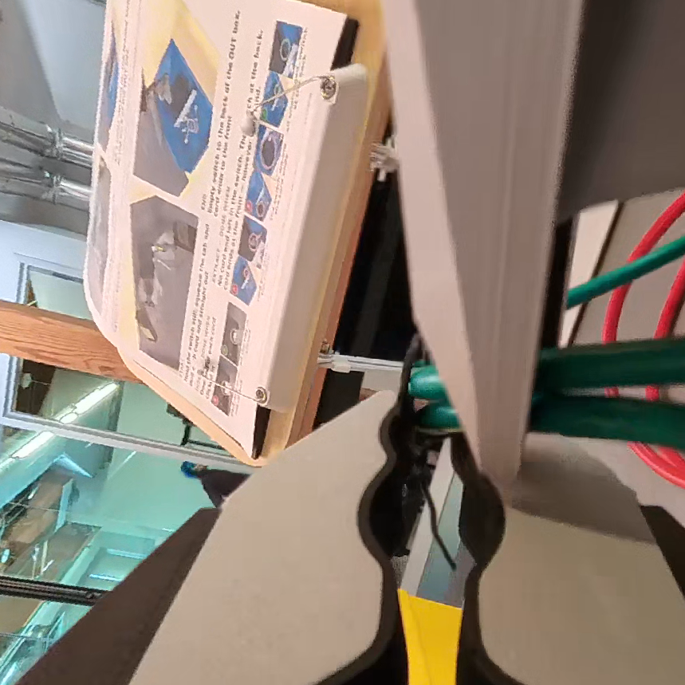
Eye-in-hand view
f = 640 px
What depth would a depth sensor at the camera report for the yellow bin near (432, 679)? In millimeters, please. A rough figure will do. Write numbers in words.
Three hundred thirty-seven millimetres
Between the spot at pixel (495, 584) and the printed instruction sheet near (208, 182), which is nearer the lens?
The spot at pixel (495, 584)
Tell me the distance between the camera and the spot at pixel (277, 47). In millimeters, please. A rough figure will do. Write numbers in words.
Four hundred thirty millimetres
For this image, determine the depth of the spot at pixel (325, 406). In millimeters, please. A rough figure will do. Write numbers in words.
One thousand seven hundred sixty-three millimetres
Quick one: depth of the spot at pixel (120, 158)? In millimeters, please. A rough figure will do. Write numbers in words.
Five hundred fifty-seven millimetres
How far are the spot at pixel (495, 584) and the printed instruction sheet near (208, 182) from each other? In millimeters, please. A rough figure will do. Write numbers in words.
Four hundred forty-seven millimetres
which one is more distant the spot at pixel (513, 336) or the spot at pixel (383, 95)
The spot at pixel (383, 95)
